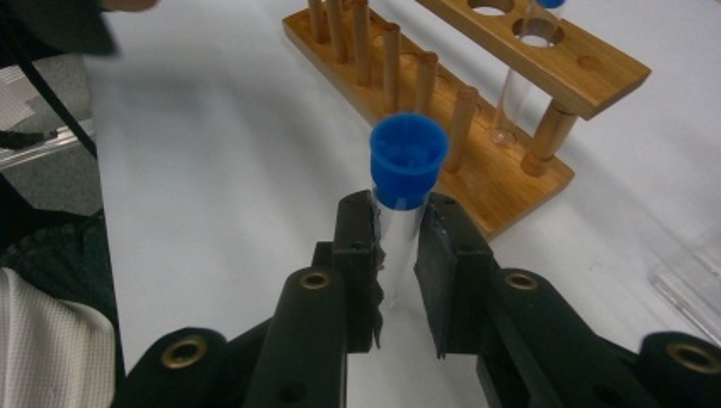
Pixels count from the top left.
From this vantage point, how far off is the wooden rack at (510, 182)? 20.8 cm
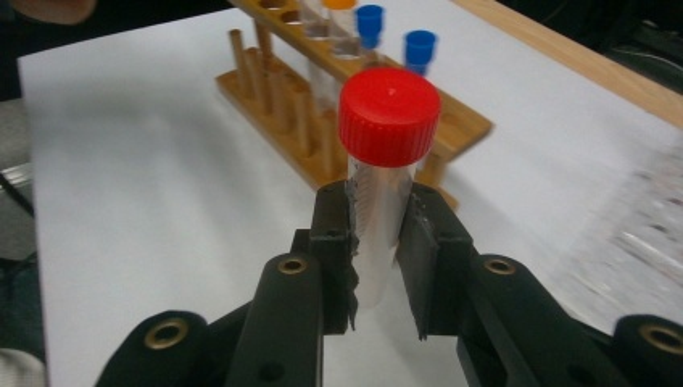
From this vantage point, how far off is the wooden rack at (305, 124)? 24.6 cm
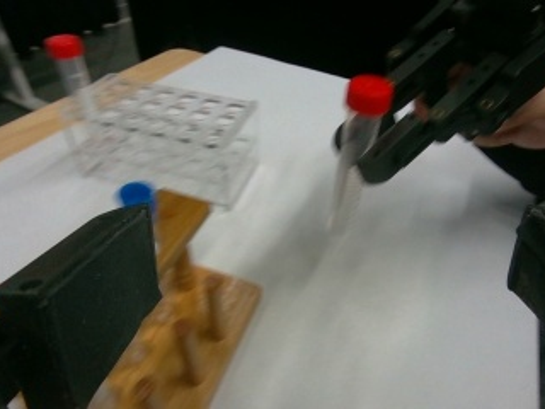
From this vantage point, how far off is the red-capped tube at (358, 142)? 18.0 cm
